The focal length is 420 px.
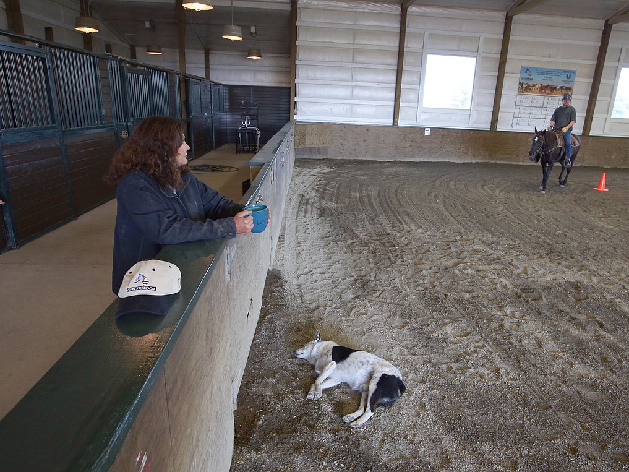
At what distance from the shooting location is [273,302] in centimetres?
401

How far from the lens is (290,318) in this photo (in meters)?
3.74

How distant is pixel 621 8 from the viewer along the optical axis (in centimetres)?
1264

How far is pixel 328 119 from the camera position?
539 inches

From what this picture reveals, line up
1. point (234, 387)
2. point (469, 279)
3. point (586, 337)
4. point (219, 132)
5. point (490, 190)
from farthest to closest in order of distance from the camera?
1. point (219, 132)
2. point (490, 190)
3. point (469, 279)
4. point (586, 337)
5. point (234, 387)

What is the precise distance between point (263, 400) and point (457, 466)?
119 cm

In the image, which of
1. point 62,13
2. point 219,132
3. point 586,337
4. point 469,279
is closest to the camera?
point 586,337

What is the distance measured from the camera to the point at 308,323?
12.0ft

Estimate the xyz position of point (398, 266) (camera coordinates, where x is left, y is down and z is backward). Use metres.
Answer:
(-0.97, 0.35, -4.87)

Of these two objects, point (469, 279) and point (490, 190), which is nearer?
point (469, 279)

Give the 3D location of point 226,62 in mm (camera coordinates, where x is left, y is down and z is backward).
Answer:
(3440, -6737, -16523)

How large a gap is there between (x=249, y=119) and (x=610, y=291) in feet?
48.4

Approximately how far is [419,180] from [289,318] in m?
7.22

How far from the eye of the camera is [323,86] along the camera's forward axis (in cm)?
1342

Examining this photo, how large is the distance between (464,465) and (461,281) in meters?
2.47

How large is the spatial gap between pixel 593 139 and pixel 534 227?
33.0 feet

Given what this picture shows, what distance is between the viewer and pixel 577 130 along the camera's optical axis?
46.6 ft

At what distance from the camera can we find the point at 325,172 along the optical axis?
1103cm

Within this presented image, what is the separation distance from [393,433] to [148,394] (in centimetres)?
187

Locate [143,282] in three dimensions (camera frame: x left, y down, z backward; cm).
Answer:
(52, 14, -129)

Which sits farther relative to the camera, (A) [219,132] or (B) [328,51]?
(A) [219,132]

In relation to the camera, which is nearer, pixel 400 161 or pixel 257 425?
pixel 257 425

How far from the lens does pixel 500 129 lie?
45.6ft
